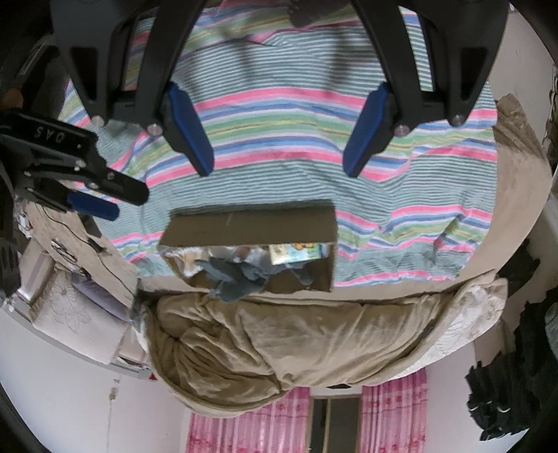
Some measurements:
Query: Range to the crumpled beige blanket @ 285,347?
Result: approximately 51 centimetres
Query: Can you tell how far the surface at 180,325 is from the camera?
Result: approximately 60 centimetres
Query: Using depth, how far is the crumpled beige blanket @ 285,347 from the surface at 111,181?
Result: approximately 55 centimetres
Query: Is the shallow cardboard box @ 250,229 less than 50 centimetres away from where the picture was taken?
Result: yep
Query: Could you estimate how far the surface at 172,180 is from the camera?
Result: approximately 28 centimetres
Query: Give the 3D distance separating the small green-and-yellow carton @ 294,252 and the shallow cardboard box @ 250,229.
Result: approximately 6 centimetres
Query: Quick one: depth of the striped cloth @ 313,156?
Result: approximately 25 centimetres
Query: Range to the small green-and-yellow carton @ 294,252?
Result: approximately 27 centimetres
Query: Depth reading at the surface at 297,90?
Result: approximately 19 centimetres
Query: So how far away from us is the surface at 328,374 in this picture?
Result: approximately 61 centimetres
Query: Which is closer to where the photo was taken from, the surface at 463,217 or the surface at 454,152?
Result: the surface at 454,152
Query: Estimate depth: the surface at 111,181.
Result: approximately 11 centimetres
